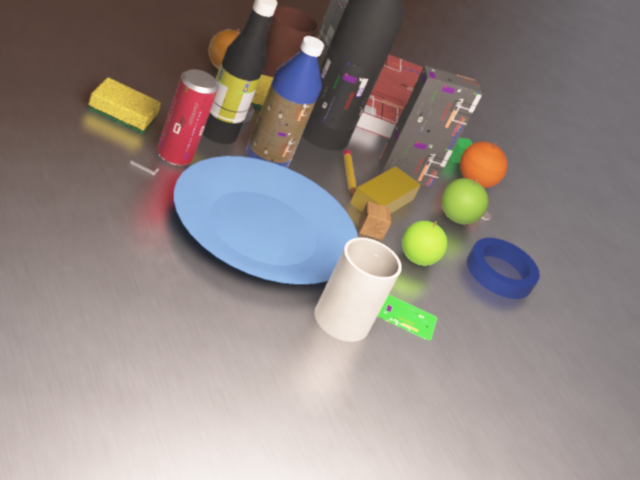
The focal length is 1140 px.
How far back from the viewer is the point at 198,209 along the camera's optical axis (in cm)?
154.4

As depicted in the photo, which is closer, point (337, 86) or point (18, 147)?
point (18, 147)

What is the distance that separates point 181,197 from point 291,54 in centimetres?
43.4

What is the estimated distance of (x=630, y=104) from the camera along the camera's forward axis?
2352 mm

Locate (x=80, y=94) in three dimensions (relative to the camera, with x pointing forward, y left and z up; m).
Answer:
(1.672, 0.351, 0.213)

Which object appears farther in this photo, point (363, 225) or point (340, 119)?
point (340, 119)

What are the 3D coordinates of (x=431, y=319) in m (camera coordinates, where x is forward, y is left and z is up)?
(1.556, -0.152, -0.108)

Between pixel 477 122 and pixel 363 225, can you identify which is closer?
pixel 363 225

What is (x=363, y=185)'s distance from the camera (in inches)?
66.84

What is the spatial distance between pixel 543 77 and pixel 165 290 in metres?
1.164

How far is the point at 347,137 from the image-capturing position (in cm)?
179.9

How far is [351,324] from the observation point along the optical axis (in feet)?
4.730

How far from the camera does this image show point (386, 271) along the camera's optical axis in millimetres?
1461

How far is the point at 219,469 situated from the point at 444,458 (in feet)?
0.951

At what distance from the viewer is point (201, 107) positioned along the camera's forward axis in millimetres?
1560

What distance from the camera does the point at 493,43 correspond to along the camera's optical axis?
2342mm

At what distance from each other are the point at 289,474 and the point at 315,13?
113.3 cm
